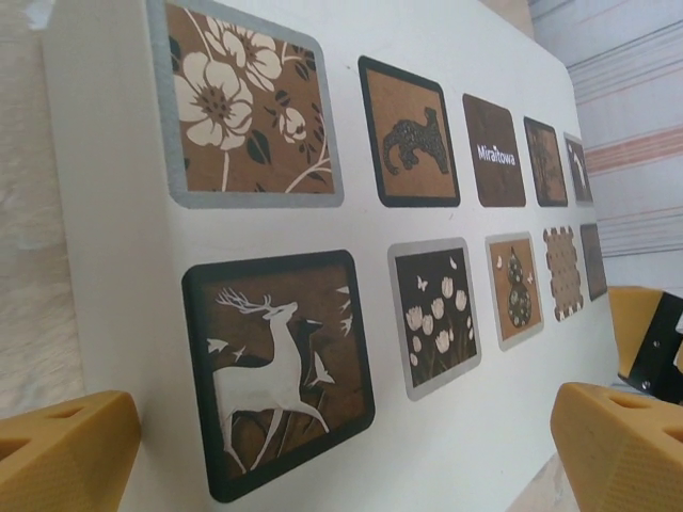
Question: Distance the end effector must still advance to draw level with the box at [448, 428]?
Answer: 1.3 centimetres from the fingertips.

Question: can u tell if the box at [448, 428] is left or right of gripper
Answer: Easy: right.

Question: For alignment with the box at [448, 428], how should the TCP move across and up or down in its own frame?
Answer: You'd move 3.0 centimetres to the right and 2.3 centimetres down.

